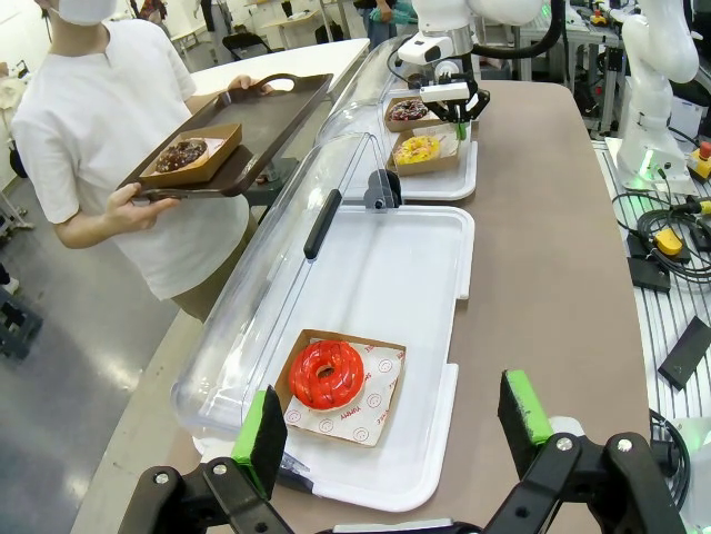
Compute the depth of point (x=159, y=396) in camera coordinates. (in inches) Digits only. 62.2
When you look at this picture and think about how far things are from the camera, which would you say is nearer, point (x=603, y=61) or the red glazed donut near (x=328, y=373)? red glazed donut near (x=328, y=373)
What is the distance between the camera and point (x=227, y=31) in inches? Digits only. 146.6
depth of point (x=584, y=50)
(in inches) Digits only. 84.1
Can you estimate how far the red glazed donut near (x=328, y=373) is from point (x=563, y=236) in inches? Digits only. 16.4
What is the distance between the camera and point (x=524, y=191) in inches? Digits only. 26.1
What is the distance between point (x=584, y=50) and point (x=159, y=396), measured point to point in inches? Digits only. 127.2
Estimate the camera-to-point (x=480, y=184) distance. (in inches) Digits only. 27.5
